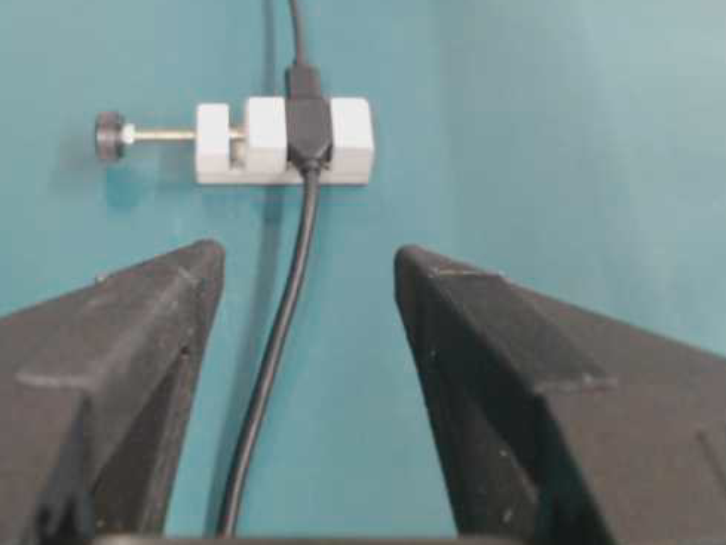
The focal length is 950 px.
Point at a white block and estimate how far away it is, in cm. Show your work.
Position in the image: (265, 121)
Endpoints: (265, 97), (265, 173)
Size in pixels = 173 - 97 = 76 px
Real size ≈ 2.8 cm
Distance = focal length * real size / size in pixels = 950 * 2.8 / 76 = 35.0 cm
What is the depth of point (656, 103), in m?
0.379
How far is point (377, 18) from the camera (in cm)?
40.4
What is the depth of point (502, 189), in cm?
34.8
